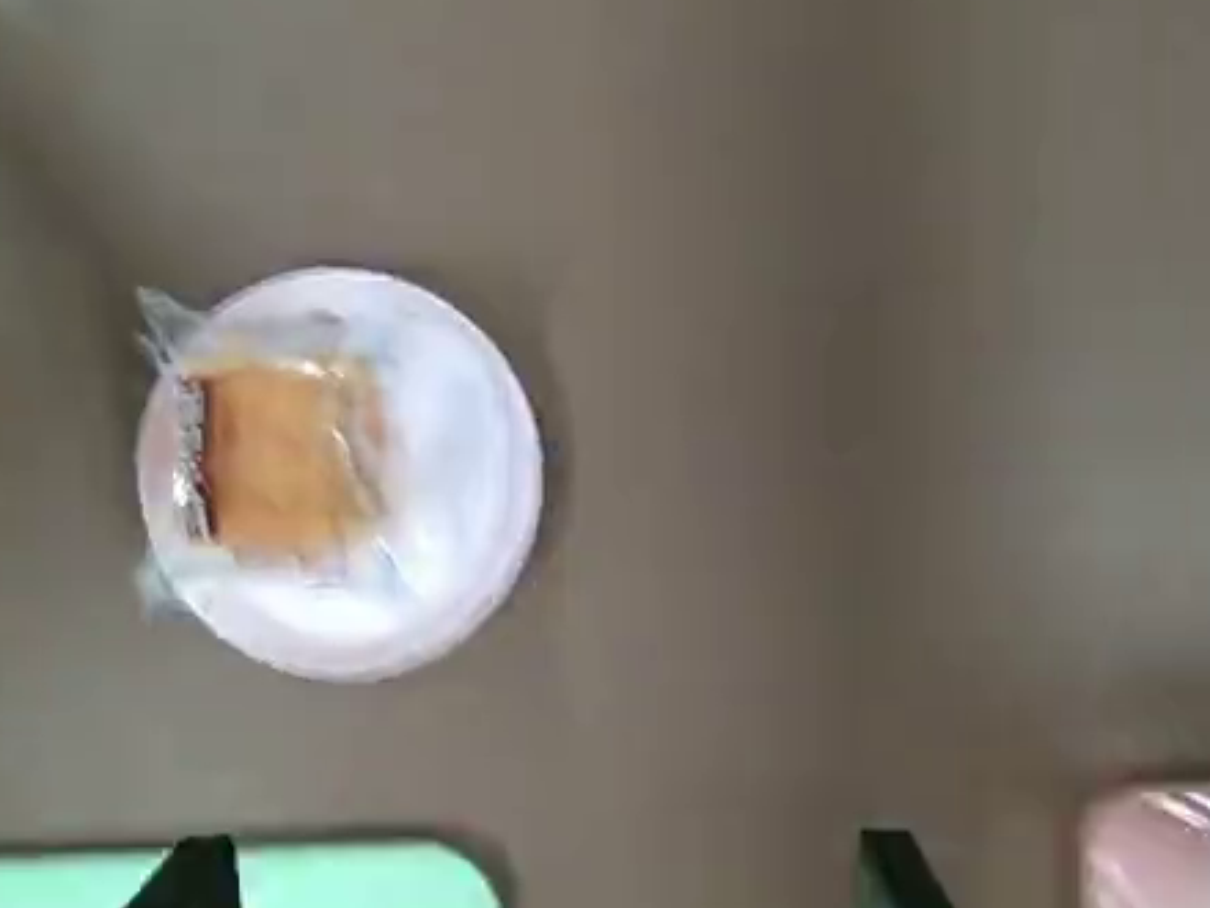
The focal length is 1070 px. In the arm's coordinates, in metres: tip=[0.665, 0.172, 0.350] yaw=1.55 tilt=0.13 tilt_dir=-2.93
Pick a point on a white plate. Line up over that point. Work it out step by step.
White plate: pixel (463, 559)
Spot straight below the gripper: (624, 593)
Error right in the image ~ -0.074 m
Error up in the image ~ 0.016 m
Image right, in the arm's axes = (cos(yaw), sin(yaw)) = (cos(1.55), sin(1.55)) = (0.021, 1.000)
Image up, in the arm's axes = (-sin(yaw), cos(yaw)) = (-1.000, 0.021)
Move = error right * image right + error up * image up = -0.074 * (0.021, 1.000) + 0.016 * (-1.000, 0.021) = (-0.018, -0.074) m
Goal = tip + move = (0.665, 0.172) + (-0.018, -0.074) = (0.647, 0.098) m
Distance to move = sqrt((-0.018)**2 + (-0.074)**2) = 0.076 m
Lined up before the move (within 0.02 m)? 0.076 >= 0.02, so no
